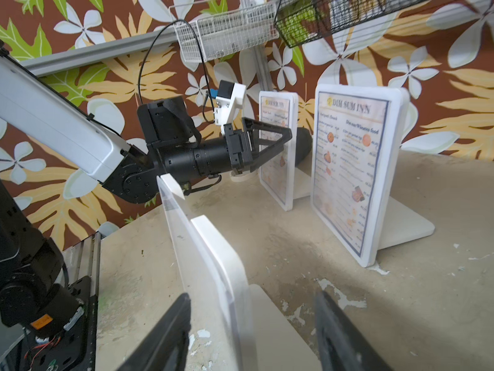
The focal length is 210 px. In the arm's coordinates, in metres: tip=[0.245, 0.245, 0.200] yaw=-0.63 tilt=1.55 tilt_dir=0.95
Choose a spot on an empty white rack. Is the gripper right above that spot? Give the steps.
Empty white rack: pixel (213, 257)
Spot straight below the gripper: (253, 303)
Error right in the picture ~ -0.013 m
Error up in the picture ~ 0.010 m
Picture right, in the arm's axes = (cos(yaw), sin(yaw)) = (cos(-0.63), sin(-0.63)) = (0.808, -0.589)
Picture up, in the arm's axes = (-sin(yaw), cos(yaw)) = (0.589, 0.808)
Move = error right * picture right + error up * picture up = -0.013 * (0.808, -0.589) + 0.010 * (0.589, 0.808) = (-0.005, 0.016) m
Goal = tip + move = (0.245, 0.245) + (-0.005, 0.016) = (0.240, 0.261) m
Length of the move = sqrt((-0.005)**2 + 0.016**2) = 0.017 m
Lined up (within 0.02 m)? 0.017 < 0.02, so yes
